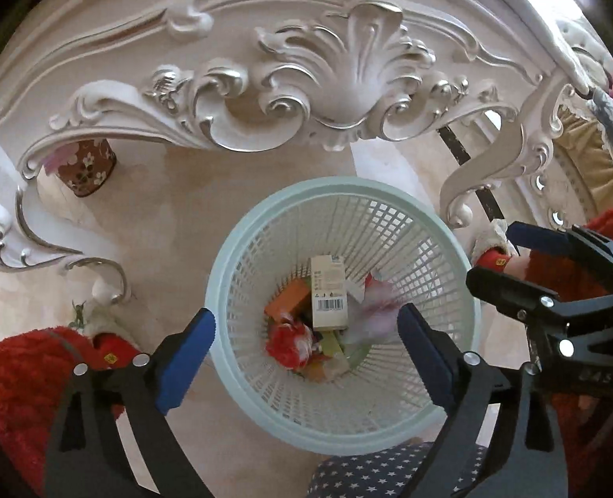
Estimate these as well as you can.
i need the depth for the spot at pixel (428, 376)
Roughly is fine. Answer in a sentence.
The range from the camera to the spot at pixel (428, 376) is 8 centimeters.
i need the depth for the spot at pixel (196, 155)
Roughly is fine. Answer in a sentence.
The range from the camera to the spot at pixel (196, 155) is 51 centimeters.
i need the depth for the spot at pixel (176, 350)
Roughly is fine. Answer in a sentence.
The range from the camera to the spot at pixel (176, 350) is 7 centimeters.
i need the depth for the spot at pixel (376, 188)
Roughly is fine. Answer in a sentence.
The range from the camera to the spot at pixel (376, 188) is 23 centimeters.
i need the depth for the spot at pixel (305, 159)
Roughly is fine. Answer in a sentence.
The range from the camera to the spot at pixel (305, 159) is 53 centimeters.
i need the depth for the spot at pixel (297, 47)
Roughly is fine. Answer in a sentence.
The range from the camera to the spot at pixel (297, 47) is 10 centimeters.
